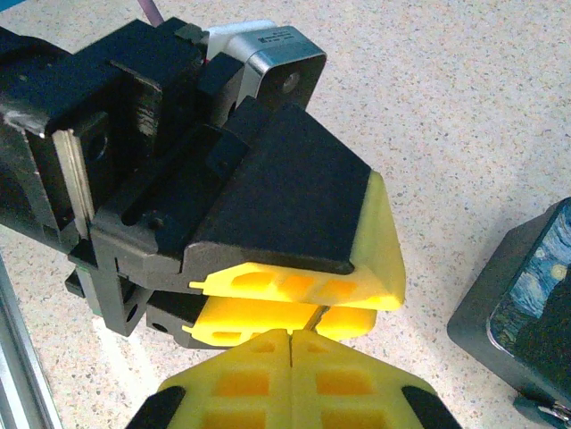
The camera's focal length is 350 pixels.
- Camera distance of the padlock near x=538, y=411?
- approximately 25.2 centimetres
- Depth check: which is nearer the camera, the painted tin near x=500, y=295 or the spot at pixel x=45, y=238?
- the spot at pixel x=45, y=238
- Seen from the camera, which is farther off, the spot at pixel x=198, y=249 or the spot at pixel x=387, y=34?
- the spot at pixel x=387, y=34
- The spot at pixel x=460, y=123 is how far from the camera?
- approximately 35.7 centimetres
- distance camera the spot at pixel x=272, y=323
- approximately 11.2 centimetres
